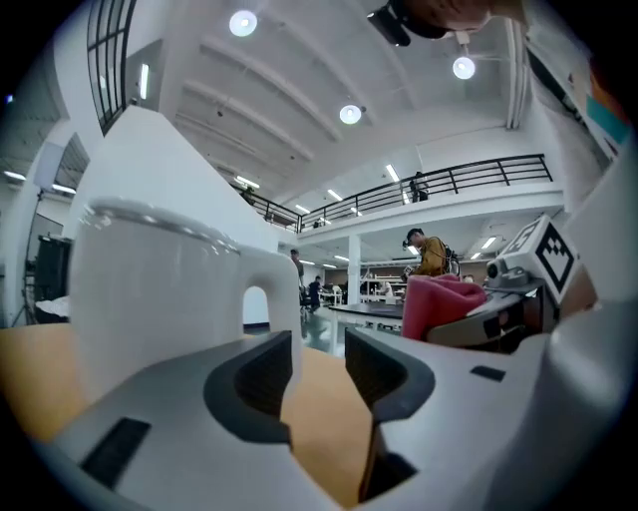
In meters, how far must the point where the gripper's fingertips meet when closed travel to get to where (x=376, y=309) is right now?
1.607

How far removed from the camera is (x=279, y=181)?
7.628 metres

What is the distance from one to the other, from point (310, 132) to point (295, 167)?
200.8 cm

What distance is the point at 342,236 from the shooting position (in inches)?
185.12

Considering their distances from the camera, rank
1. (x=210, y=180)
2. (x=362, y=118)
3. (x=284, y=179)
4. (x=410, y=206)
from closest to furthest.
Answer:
1. (x=210, y=180)
2. (x=410, y=206)
3. (x=362, y=118)
4. (x=284, y=179)

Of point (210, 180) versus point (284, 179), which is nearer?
point (210, 180)

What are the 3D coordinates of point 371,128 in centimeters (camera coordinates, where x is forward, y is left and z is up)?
(434.4, -195.5, 465.6)

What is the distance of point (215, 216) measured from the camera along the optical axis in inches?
97.29

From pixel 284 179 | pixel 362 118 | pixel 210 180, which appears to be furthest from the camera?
pixel 284 179

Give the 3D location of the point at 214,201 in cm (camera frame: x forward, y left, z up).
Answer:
(244.9, 196.6, 103.9)

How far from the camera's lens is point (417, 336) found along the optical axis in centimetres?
11.8

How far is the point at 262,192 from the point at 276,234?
233.86 inches

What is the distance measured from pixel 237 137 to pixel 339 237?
5.787 m

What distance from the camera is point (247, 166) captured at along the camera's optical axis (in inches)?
250.50

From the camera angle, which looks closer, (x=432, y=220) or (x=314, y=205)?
(x=432, y=220)

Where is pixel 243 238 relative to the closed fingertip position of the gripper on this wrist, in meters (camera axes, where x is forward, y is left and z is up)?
(2.792, 1.535, 0.413)

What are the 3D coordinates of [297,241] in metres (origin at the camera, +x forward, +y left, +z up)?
(6.186, 0.844, 0.601)

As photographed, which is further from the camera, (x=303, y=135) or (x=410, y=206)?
(x=303, y=135)

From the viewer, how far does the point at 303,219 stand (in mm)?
6984

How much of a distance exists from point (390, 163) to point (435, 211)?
331.4 centimetres

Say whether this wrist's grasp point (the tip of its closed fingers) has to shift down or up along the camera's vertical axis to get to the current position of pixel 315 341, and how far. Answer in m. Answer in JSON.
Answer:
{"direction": "down", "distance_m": 1.544}

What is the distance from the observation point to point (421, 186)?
3542 millimetres

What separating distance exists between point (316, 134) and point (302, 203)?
411.1 centimetres

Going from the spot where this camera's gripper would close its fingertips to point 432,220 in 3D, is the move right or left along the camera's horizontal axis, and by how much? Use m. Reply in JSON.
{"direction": "right", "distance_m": 2.579}

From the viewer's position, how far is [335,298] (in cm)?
807.8

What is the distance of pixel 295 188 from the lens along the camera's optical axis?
727.0cm

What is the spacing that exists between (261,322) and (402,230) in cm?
412.0
